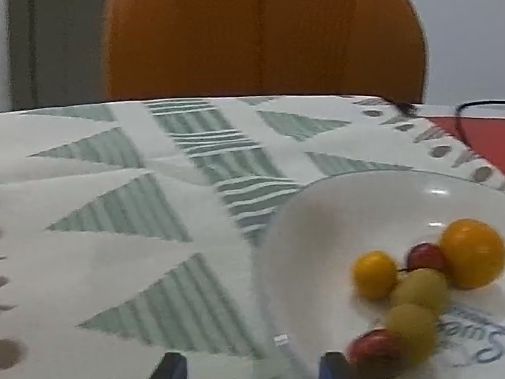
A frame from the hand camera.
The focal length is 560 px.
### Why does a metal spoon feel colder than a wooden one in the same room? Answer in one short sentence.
Metal conducts heat away from your hand faster than wood does.

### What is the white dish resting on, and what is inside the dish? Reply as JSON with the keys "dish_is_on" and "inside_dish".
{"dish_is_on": "patterned tablecloth", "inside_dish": "small round fruits"}

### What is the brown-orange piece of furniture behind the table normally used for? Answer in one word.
Sitting

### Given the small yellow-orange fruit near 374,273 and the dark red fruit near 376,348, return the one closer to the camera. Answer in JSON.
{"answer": "dark red fruit"}

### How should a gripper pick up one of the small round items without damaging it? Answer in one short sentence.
Close the fingers gently around its sides and lift it slowly, using only light force.

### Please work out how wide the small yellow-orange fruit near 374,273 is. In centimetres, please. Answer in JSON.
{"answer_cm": 2.2}

